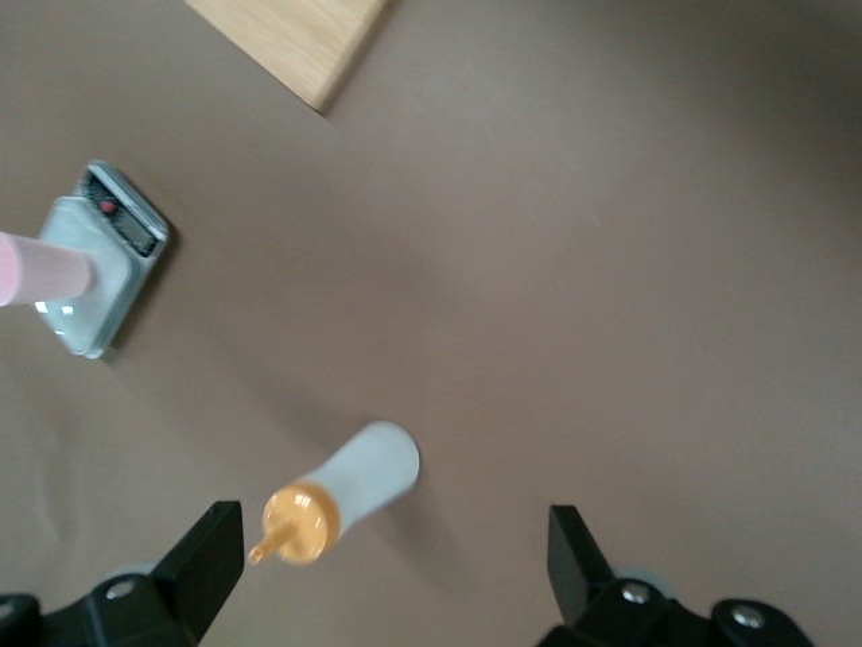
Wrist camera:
gripper advance needed to reach the bottle located at (372, 471):
0.266 m.
side offset from the gripper to the bottle located at (372, 471):
Left by 0.039 m.
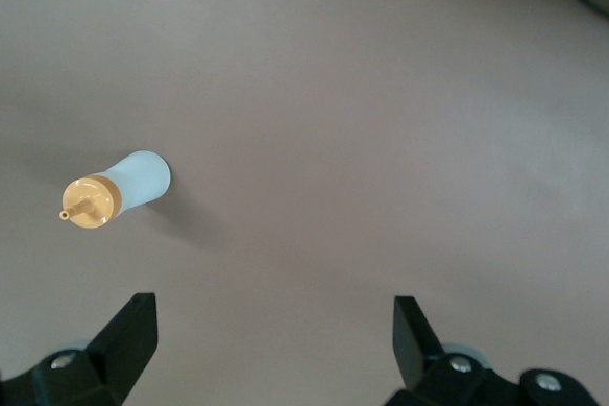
gripper advance needed to reach the bottle located at (97, 197):
0.251 m.
side offset from the gripper to the bottle located at (97, 197):
Left by 0.200 m.
